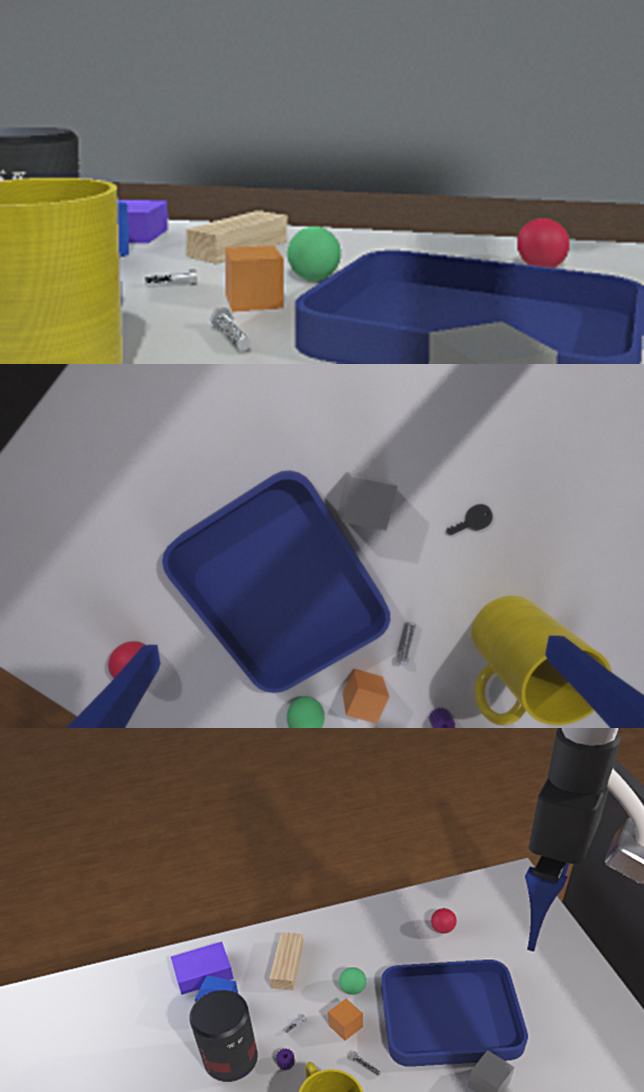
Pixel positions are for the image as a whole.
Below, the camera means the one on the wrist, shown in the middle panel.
**Question:** What is the range offset of the block seen at (365, 696) behind the mug seen at (517, 655) (inches)? Reply in plain English.
**Answer:** About 2.2 inches.

**Question:** what's the real distance the block seen at (365, 696) to the bolt seen at (407, 645)
(Unit: inches) Reply in plain English.
**Answer:** Estimated: 2.6 inches.

**Question:** What's the z-distance of the bolt seen at (407, 645) from the camera (inches)? Reply in plain English.
**Answer:** Looks like 16.2 inches.

